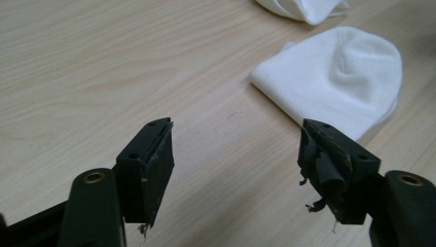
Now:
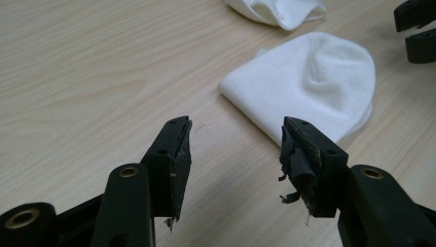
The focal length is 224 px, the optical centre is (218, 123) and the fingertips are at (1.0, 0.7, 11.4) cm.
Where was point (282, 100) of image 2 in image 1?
[310, 91]
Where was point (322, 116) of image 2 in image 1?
[350, 107]
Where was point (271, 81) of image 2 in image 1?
[301, 72]
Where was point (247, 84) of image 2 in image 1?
[278, 75]
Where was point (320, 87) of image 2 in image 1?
[348, 80]
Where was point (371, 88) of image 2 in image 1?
[398, 81]
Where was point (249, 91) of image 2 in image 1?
[280, 80]
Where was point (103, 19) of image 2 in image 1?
[132, 8]
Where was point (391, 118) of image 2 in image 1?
[414, 112]
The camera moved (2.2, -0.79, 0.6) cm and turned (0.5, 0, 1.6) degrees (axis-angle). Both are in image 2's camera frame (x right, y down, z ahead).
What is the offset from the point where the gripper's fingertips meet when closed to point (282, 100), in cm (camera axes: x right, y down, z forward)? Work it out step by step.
In image 1: (310, 91)
Lens distortion: small
With the camera's turn undone = (310, 91) rotated by (-0.5, 0, -1.6) degrees = (309, 90)
Shift in x = 309 - 282 = 27 px
Pixels from centre = 309 - 218 = 91 px
Depth = (focal length × move right - pixels from centre × move ahead) / shift = (224 × 2.2 - 91 × 0.6) / 27 = (492.8 - 54.6) / 27 = 438.2 / 27 = 16.2 cm
Right of the camera = (x - centre x) × depth / focal length = (282 - 218) × 16.2 / 224 = 4.6 cm
Down from the camera = (y - centre y) × depth / focal length = (100 - 123) × 16.2 / 224 = -1.7 cm
Offset = (right, down, depth) - fingertips = (4.6, -1.7, 16.2) - (1.0, 0.7, 11.4) = (3.6, -2.4, 4.8) cm
Would the fingertips close on that exact spot? no
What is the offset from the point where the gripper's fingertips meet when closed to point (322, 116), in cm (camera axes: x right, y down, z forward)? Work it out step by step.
In image 1: (350, 107)
Lens distortion: small
With the camera's turn undone = (350, 107) rotated by (-0.5, 0, -1.6) degrees = (349, 105)
Shift in x = 349 - 322 = 27 px
Pixels from centre = 349 - 218 = 131 px
Depth = (focal length × move right - pixels from centre × move ahead) / shift = (224 × 2.2 - 131 × 0.6) / 27 = (492.8 - 78.6) / 27 = 414.2 / 27 = 15.3 cm
Right of the camera = (x - centre x) × depth / focal length = (322 - 218) × 15.3 / 224 = 7.1 cm
Down from the camera = (y - centre y) × depth / focal length = (116 - 123) × 15.3 / 224 = -0.5 cm
Offset = (right, down, depth) - fingertips = (7.1, -0.5, 15.3) - (1.0, 0.7, 11.4) = (6.1, -1.2, 3.9) cm
Would the fingertips close on that exact spot? no
